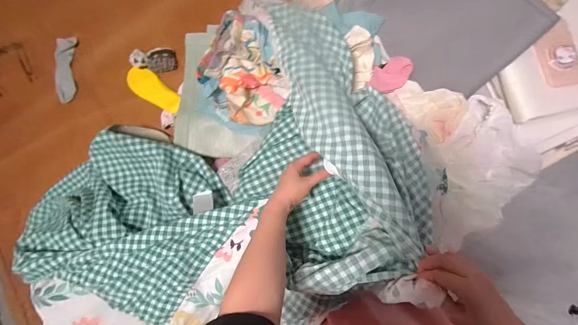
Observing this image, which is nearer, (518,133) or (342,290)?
(342,290)

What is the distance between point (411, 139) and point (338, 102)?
0.636ft

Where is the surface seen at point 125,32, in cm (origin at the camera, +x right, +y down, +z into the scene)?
(-50.3, -40.2, 87.2)

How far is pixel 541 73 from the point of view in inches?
22.03

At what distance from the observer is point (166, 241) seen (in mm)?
607

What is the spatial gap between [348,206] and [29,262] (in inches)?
27.21

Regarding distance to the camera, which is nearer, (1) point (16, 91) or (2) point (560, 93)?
(2) point (560, 93)

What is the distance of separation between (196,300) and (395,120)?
0.59 m

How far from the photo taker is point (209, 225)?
0.61m

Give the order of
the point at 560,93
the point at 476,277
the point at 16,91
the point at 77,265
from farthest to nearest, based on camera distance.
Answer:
the point at 16,91 > the point at 77,265 > the point at 560,93 > the point at 476,277

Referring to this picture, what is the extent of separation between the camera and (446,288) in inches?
15.09

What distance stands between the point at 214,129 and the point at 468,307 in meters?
0.66

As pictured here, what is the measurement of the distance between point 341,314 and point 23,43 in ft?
3.80

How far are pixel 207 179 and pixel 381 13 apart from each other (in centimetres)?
56.8

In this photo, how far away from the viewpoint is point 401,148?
598 millimetres

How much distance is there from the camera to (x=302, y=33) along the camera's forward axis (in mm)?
615

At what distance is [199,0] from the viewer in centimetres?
91.9

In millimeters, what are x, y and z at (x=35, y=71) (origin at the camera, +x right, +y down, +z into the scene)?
(-789, -284, 880)

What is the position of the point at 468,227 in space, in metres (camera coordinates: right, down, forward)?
(0.416, 0.151, 0.656)

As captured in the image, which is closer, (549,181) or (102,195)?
(102,195)

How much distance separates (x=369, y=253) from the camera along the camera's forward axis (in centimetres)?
47.4

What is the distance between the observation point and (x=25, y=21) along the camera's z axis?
82.0 cm

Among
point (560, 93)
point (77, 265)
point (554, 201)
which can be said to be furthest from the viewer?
point (554, 201)
